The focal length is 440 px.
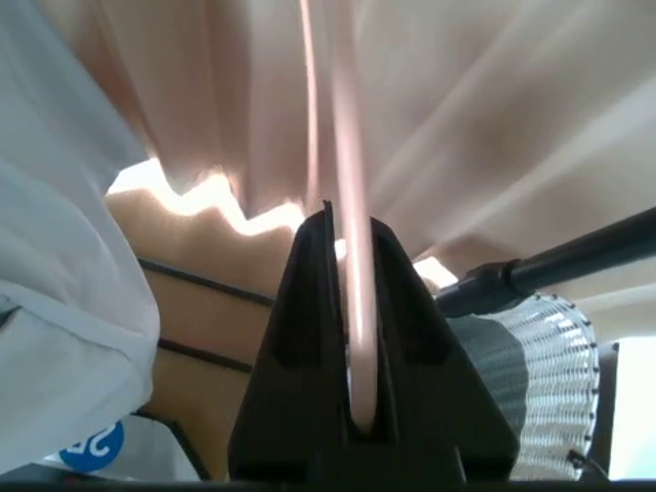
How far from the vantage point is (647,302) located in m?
0.91

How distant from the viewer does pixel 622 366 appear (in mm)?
1030

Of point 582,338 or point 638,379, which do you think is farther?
point 638,379

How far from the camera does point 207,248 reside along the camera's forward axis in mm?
1023

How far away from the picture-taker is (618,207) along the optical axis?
2.002ft

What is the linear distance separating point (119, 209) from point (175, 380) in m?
0.41

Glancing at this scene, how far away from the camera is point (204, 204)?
1.04 metres

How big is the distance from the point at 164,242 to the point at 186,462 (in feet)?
1.56

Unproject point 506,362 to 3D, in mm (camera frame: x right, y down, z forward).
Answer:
(340, 223, 858)

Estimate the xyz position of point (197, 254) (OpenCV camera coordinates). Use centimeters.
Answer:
(-30.2, 2.1, 101.5)

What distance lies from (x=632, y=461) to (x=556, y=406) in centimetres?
34.9

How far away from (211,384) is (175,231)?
1.165 feet

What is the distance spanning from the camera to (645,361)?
0.99 m

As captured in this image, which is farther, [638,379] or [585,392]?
[638,379]

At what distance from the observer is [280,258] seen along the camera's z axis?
105.2 cm

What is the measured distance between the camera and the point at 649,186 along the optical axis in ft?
1.81

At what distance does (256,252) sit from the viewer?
1045mm

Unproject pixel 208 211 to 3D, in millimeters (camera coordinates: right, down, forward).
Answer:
(-282, -82, 1038)

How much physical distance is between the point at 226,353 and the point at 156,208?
1.214ft

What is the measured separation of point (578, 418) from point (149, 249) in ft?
2.90
